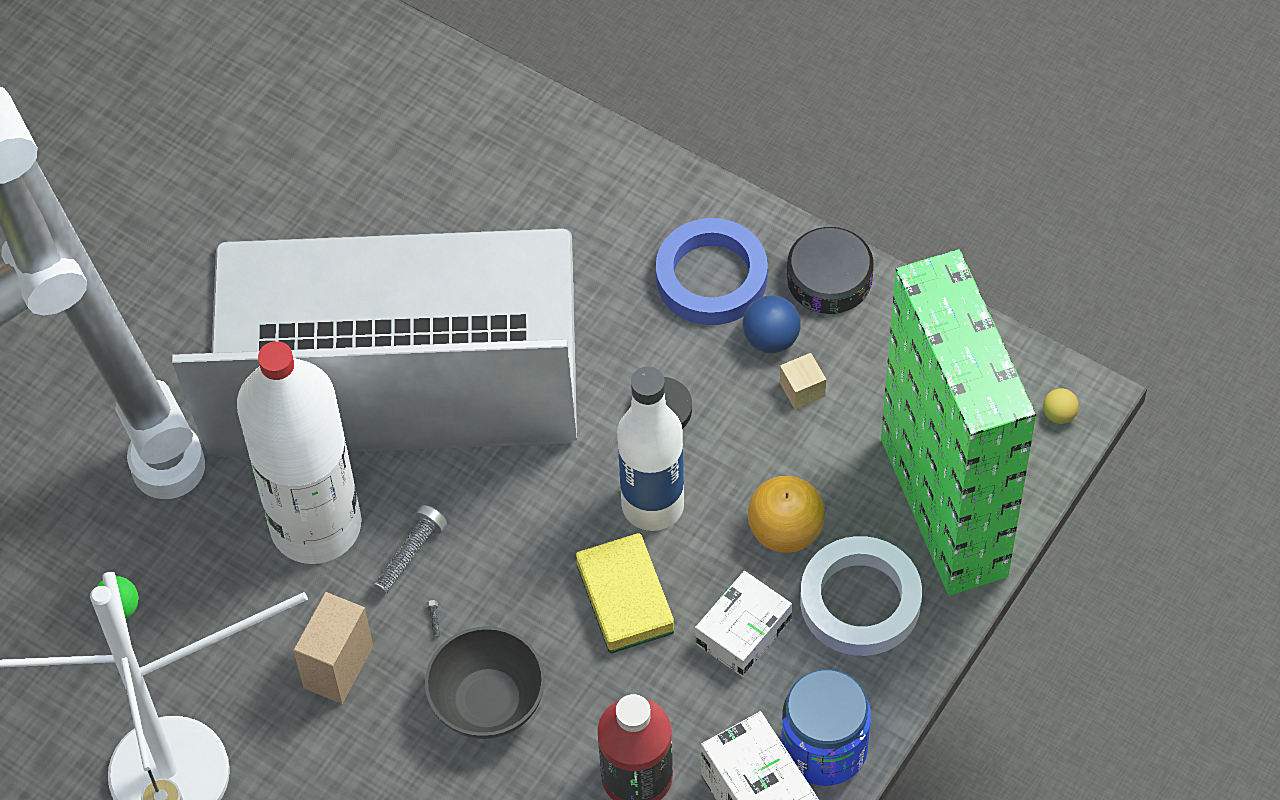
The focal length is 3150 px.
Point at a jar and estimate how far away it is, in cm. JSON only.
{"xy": [826, 726], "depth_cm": 279.1}
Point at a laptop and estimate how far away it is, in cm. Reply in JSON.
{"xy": [400, 311], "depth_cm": 311.4}
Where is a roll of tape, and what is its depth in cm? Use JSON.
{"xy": [873, 558], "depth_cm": 295.8}
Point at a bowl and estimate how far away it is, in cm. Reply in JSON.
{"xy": [484, 682], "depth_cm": 291.9}
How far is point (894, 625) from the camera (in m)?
2.916
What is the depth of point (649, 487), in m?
2.924
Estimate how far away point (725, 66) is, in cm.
405.7
